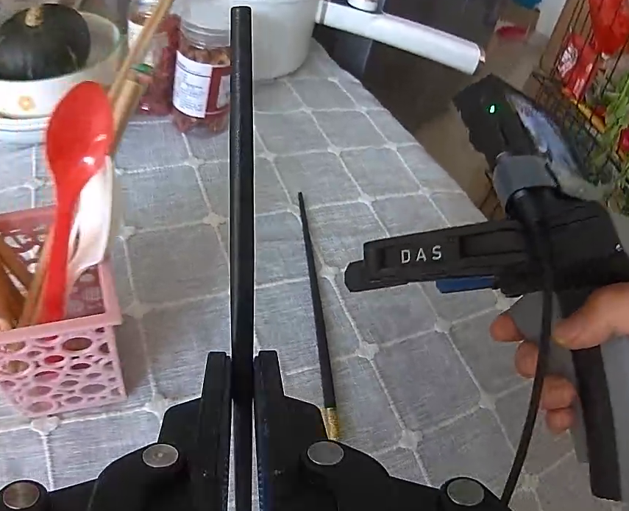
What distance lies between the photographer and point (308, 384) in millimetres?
286

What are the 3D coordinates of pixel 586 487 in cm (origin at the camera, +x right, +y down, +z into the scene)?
(22.7, 18.2, 27.9)

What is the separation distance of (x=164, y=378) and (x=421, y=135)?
111.7 cm

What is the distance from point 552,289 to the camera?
0.610ft

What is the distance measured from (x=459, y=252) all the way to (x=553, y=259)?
46 mm

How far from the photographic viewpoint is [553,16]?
84.65 inches

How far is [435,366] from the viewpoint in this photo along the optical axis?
12.58 inches

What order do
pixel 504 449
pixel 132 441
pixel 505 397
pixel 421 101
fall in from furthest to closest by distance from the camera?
1. pixel 421 101
2. pixel 505 397
3. pixel 504 449
4. pixel 132 441

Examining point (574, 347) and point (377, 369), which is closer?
point (574, 347)

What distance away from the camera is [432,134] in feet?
4.103

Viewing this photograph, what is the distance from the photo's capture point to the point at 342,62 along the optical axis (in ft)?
2.272

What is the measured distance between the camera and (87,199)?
0.179 m

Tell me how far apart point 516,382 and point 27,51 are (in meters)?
0.495

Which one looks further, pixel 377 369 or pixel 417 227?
pixel 417 227

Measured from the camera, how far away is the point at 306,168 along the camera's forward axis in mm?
431

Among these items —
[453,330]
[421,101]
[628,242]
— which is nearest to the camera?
[628,242]

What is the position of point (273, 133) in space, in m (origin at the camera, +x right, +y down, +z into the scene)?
(-0.041, -0.126, 0.454)

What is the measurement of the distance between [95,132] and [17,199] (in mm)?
208

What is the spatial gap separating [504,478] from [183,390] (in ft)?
0.743

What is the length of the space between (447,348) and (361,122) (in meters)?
0.286

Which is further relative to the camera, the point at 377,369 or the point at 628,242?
the point at 377,369

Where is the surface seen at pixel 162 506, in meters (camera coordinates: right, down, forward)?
(-0.025, 0.044, 0.067)

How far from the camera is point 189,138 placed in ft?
1.370
